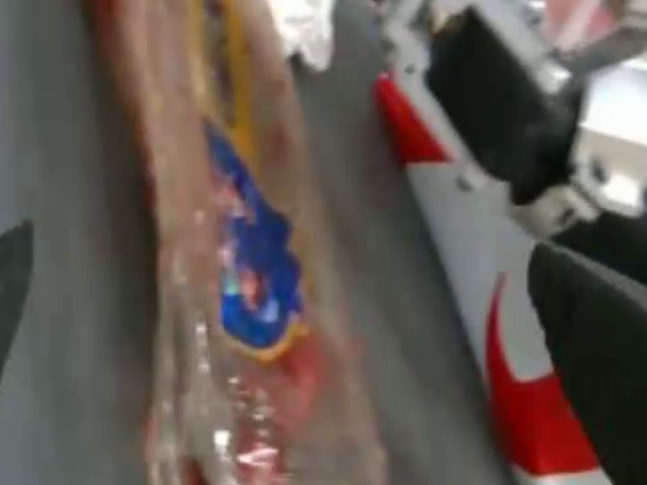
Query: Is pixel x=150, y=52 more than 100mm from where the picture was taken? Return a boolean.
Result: true
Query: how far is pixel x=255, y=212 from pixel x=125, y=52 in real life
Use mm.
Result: 61
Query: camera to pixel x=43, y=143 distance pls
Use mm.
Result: 198
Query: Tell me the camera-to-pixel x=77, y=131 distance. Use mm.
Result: 213
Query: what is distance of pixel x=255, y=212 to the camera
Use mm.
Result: 219
